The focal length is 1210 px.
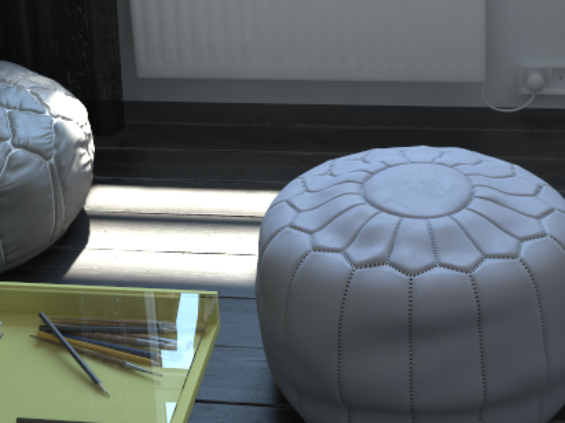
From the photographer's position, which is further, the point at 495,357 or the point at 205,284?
the point at 205,284

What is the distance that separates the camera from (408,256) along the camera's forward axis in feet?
6.79

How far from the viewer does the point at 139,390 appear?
11224 mm

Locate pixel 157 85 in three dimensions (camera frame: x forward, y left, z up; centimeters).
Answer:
(359, 37, 37)

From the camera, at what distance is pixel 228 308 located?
263cm

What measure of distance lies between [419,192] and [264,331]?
370 mm

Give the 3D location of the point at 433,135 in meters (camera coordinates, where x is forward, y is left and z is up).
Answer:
(3.32, -0.41, 0.20)

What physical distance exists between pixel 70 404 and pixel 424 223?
9582 mm

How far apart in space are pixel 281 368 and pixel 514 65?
4.90ft

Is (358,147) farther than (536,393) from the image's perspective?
Yes

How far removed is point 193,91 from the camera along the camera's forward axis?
11.8 feet

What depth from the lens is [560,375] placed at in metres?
2.14

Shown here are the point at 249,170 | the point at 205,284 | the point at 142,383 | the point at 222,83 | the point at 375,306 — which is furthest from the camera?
the point at 142,383

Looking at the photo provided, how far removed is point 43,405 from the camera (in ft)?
37.3

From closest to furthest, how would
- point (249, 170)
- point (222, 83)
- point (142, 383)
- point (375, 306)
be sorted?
point (375, 306), point (249, 170), point (222, 83), point (142, 383)

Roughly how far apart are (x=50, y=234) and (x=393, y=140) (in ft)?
3.28

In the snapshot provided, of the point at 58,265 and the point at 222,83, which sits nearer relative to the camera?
the point at 58,265

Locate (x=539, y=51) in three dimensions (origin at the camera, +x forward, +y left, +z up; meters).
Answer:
(3.36, -0.72, 0.44)

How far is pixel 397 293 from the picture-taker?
2.03 meters

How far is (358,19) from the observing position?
3.30 m

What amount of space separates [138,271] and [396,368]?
0.89 metres

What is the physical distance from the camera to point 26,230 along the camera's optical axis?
8.91 ft

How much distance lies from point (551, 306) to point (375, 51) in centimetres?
140
